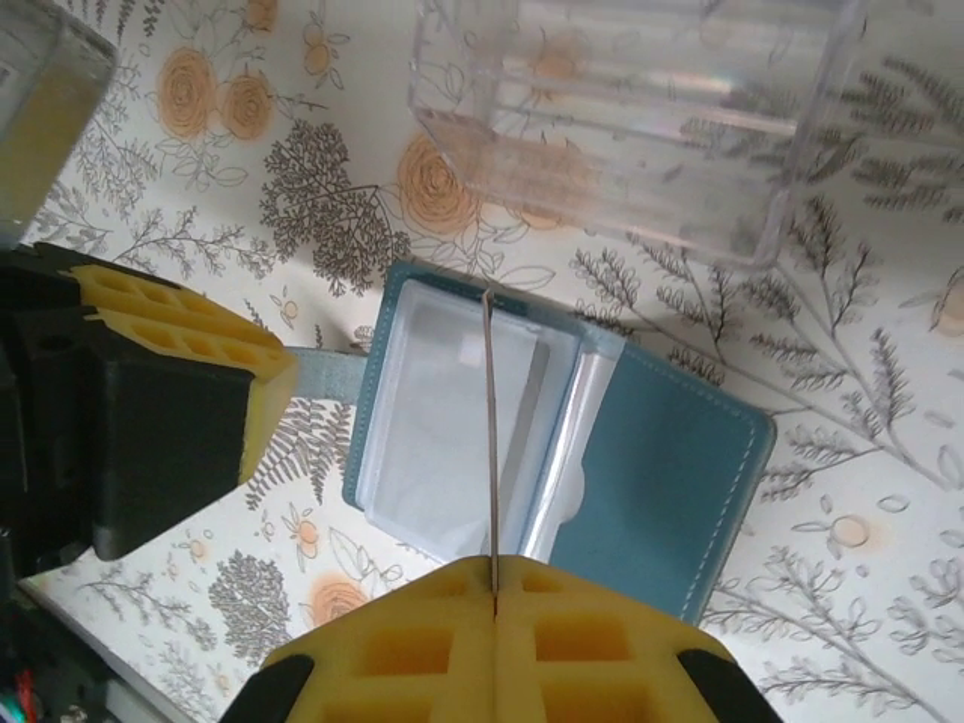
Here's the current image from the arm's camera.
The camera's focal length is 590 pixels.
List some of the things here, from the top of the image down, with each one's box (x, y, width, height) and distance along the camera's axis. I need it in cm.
- clear container: [410, 0, 456, 267], 17.4 cm
- clear container: [0, 0, 114, 250], 9.6 cm
- teal card holder: [342, 262, 432, 360], 17.0 cm

